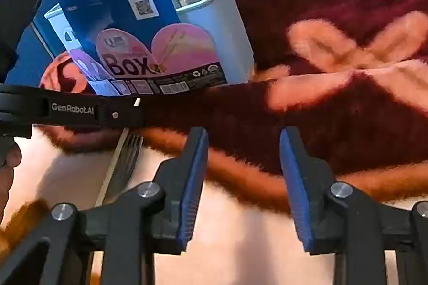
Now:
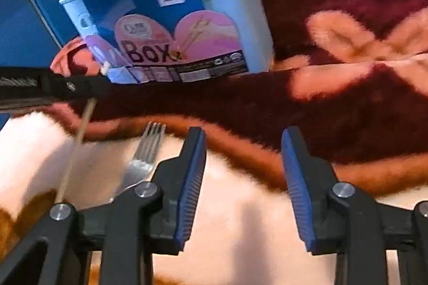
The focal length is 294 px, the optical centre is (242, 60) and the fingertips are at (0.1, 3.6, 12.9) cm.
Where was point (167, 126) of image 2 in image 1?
[145, 139]
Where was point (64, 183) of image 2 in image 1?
[51, 193]
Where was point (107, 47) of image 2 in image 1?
[90, 61]
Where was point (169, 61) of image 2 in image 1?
[149, 74]
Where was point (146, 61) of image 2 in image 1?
[127, 74]
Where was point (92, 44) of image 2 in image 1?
[76, 57]
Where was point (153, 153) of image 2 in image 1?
[131, 166]
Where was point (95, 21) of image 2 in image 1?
[78, 35]
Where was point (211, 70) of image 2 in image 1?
[190, 82]
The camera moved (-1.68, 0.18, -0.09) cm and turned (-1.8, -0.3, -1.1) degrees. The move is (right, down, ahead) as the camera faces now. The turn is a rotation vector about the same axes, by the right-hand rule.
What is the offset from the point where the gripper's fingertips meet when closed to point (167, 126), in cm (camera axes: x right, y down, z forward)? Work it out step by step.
In image 1: (145, 139)
Lens distortion: too large to triangulate
Depth ≈ 22.4 cm
Right of the camera ≈ -5.9 cm
Down from the camera ≈ 5.2 cm
Offset = (right, down, depth) - fingertips = (-5.9, 5.2, 22.4) - (0.1, 3.6, 12.9) = (-6.0, 1.6, 9.5) cm
If I closed now, would that point be between the fingertips? no
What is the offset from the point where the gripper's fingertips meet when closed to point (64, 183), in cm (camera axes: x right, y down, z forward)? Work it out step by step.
In image 1: (51, 193)
Lens distortion: too large to triangulate
Depth ≈ 20.5 cm
Right of the camera ≈ -15.4 cm
Down from the camera ≈ 10.6 cm
Offset = (right, down, depth) - fingertips = (-15.4, 10.6, 20.5) - (0.1, 3.6, 12.9) = (-15.5, 7.0, 7.6) cm
If I closed now, would that point be between the fingertips? no
